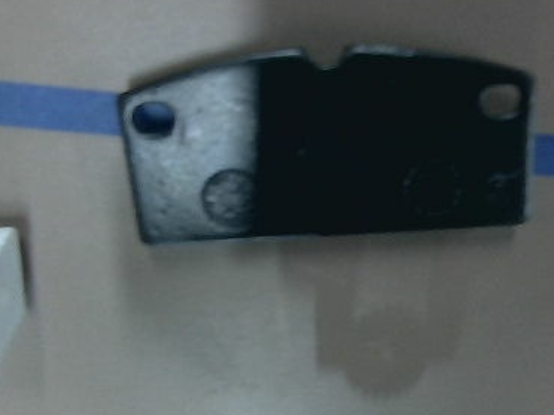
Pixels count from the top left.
From where the picture was taken, point (x=283, y=122) is about 6 in away.
Of the two, point (x=551, y=363) and point (x=545, y=6), the farther is point (x=551, y=363).
Point (x=163, y=298) lies at roughly 7 in from the camera.
In this image, the depth of point (x=440, y=192) is roughly 6 in.
The picture puts point (x=82, y=397) at a depth of 7 in.
Point (x=511, y=397) lies at roughly 7 in from the camera.
